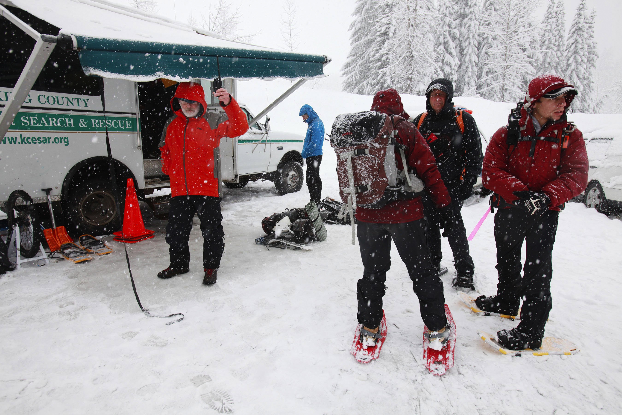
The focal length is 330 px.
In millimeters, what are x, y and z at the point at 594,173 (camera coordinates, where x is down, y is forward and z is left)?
(-664, 6422, -5572)

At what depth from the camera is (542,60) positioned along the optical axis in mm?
28969

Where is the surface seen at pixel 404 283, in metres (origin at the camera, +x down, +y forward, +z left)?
(0.83, 3.57, -1.02)

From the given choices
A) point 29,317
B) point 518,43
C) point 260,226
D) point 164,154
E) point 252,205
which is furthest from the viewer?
point 518,43

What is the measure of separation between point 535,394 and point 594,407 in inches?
11.9

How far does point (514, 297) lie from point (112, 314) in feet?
11.4

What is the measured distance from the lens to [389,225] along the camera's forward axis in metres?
2.18

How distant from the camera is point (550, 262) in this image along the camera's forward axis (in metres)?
2.24

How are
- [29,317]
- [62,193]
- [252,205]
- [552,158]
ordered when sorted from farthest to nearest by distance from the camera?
[252,205] → [62,193] → [29,317] → [552,158]

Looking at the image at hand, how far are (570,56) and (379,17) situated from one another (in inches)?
699

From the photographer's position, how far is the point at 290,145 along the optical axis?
340 inches

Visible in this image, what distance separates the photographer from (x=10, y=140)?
398 centimetres

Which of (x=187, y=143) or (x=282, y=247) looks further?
(x=282, y=247)

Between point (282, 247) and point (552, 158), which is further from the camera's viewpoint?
point (282, 247)

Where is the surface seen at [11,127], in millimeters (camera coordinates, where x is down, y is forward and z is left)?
(-976, 3967, 3646)

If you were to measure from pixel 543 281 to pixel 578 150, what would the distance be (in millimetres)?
897

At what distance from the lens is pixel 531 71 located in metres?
26.3

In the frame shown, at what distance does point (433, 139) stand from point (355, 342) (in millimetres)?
1950

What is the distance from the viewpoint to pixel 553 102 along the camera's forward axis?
211 cm

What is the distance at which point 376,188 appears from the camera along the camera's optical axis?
2.07 m

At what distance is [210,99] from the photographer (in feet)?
20.7

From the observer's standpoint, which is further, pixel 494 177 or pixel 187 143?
pixel 187 143

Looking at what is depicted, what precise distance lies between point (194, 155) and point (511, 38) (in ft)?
103
